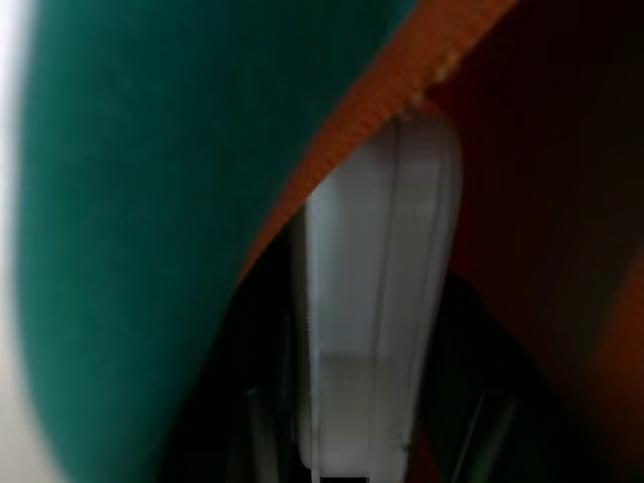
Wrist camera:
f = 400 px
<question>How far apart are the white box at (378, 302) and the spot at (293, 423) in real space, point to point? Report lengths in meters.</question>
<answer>0.030</answer>
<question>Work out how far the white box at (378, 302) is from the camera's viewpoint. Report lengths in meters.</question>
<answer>0.061</answer>
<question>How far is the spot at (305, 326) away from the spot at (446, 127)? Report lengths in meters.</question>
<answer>0.037</answer>
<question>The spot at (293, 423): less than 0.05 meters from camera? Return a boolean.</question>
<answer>false</answer>
